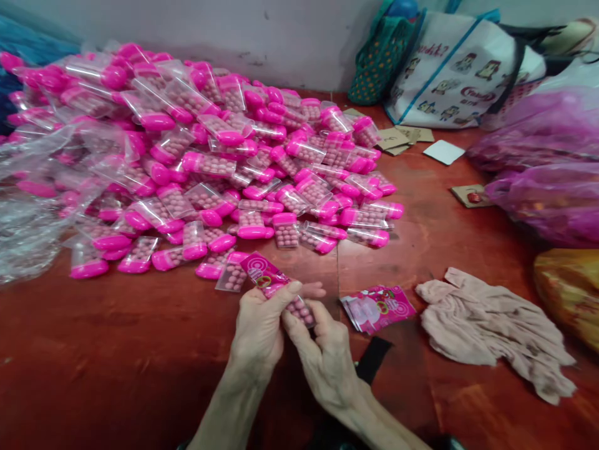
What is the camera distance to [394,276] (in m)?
0.31

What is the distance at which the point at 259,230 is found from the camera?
11.22 inches

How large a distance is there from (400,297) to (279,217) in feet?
0.77

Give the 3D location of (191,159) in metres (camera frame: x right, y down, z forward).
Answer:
(-0.150, -0.120, 0.267)

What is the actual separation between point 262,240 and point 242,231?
0.192 feet

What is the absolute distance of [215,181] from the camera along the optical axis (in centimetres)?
33.4

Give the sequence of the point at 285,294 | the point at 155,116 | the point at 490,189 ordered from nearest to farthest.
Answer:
1. the point at 285,294
2. the point at 155,116
3. the point at 490,189

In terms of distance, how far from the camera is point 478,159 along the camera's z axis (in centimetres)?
44.8

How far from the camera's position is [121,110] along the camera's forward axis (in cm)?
27.5

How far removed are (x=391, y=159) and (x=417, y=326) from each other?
418 millimetres

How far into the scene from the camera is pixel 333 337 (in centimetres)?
19.3

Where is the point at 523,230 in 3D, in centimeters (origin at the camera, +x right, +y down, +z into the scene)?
(43.4, 1.3, 39.0)

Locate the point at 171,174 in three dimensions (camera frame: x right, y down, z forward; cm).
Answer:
(-18.2, -9.5, 27.4)

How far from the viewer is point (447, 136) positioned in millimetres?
499

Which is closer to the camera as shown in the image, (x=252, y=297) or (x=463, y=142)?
(x=252, y=297)

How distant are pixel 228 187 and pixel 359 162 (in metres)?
0.25

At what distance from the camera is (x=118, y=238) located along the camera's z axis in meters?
0.28

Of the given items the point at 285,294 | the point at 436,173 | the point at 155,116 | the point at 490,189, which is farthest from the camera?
the point at 436,173

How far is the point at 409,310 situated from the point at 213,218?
12.98 inches

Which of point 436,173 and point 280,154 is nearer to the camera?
point 280,154

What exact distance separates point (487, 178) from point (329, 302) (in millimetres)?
489

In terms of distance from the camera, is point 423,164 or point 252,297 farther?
point 423,164

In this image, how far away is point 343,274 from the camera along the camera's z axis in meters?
0.31
